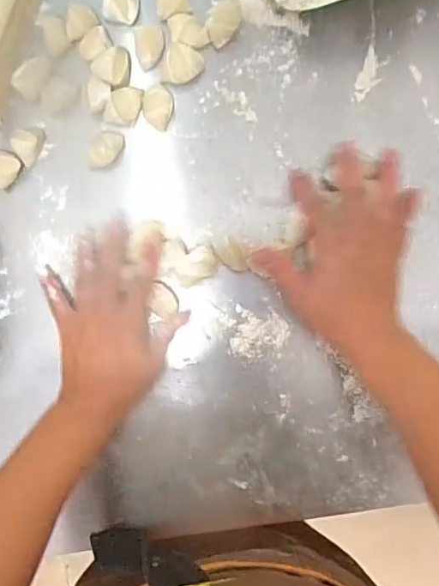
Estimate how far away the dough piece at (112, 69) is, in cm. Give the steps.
Edges: (114, 46), (114, 87)
Actual span ~ 3.6 cm
Span in the image = 87 - 46 = 41 px
Focal length ~ 510 px
Distance from the camera = focal length * actual span / span in the image = 510 * 3.6 / 41 = 44.8 cm
